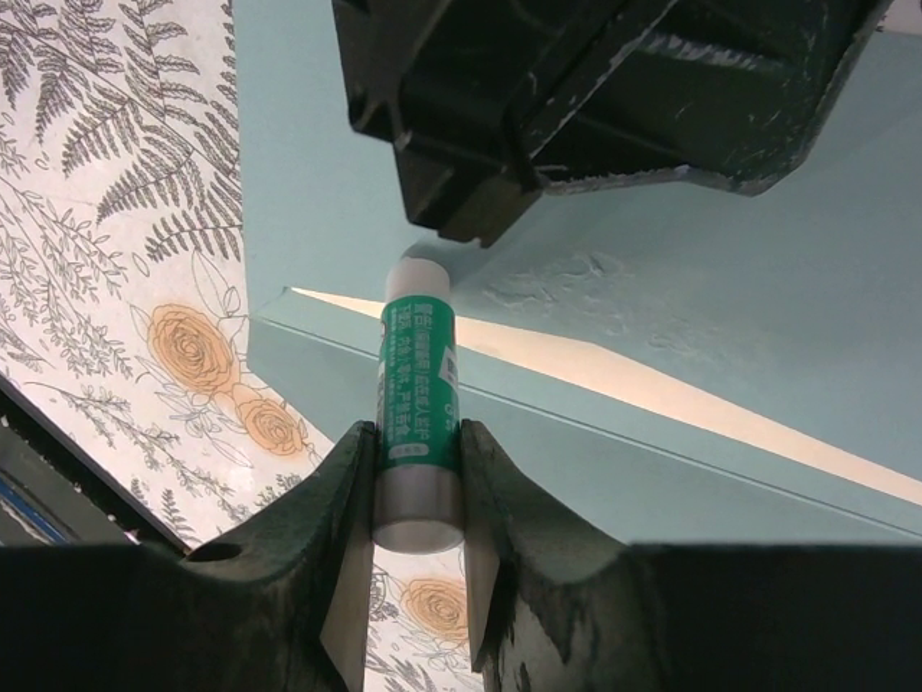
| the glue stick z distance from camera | 12.6cm |
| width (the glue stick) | 1.7cm |
